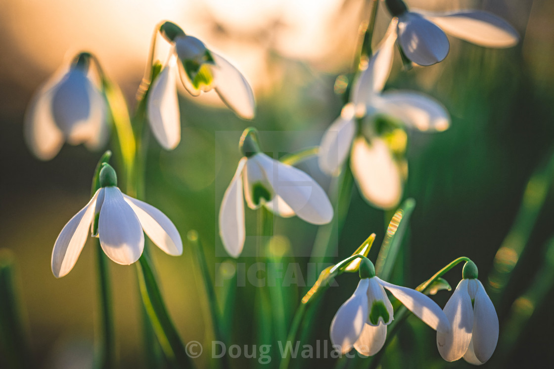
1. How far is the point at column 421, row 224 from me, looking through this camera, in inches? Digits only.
6.1
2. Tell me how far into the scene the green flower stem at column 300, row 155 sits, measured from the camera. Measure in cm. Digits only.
11.3
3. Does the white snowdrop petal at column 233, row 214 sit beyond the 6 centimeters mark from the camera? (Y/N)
Y
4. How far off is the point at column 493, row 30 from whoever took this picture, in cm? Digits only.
9.2
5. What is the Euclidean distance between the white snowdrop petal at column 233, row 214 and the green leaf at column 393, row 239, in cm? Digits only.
3.5
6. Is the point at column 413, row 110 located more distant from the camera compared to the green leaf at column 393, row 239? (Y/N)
Y
